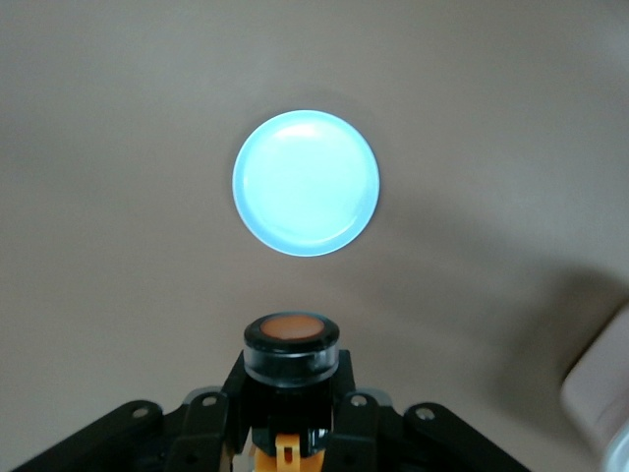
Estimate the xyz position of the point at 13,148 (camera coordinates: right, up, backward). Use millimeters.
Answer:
(-411, 123, -510)

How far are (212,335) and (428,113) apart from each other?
428 millimetres

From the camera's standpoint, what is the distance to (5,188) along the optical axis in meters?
0.522

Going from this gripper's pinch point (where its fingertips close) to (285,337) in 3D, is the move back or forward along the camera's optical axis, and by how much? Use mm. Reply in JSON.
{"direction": "back", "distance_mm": 28}

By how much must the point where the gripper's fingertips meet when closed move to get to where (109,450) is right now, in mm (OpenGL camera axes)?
(-42, 9, 69)

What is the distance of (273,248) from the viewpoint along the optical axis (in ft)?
1.667

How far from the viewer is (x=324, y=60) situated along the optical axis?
46.9 centimetres

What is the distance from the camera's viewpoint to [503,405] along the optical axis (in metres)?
0.567

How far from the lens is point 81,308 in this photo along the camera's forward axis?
1.835ft

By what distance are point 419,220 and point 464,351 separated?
207 millimetres

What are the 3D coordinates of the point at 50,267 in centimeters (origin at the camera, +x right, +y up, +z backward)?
(-38.7, -4.0, -54.7)

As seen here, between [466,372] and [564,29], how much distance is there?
0.464 meters

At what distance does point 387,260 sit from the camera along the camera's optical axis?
0.524 meters

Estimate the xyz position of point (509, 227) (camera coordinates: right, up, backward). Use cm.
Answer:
(25.7, 1.7, -50.7)

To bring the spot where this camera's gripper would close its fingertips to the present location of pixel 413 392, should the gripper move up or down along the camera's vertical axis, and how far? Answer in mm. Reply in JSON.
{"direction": "down", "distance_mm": 166}

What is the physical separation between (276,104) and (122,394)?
19.58 inches

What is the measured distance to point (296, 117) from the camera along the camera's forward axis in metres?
0.475

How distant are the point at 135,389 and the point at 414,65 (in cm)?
61.4

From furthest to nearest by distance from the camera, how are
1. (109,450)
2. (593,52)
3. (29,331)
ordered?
(29,331), (593,52), (109,450)

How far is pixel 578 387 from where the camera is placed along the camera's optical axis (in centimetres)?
51.0

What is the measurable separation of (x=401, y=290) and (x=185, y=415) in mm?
447

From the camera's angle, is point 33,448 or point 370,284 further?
point 33,448

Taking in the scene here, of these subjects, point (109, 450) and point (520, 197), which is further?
point (520, 197)

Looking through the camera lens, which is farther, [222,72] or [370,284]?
[370,284]

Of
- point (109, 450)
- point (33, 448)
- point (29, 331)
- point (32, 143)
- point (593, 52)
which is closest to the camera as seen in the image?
point (109, 450)

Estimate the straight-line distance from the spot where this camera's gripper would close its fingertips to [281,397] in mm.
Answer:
31

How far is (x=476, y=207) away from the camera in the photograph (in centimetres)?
50.3
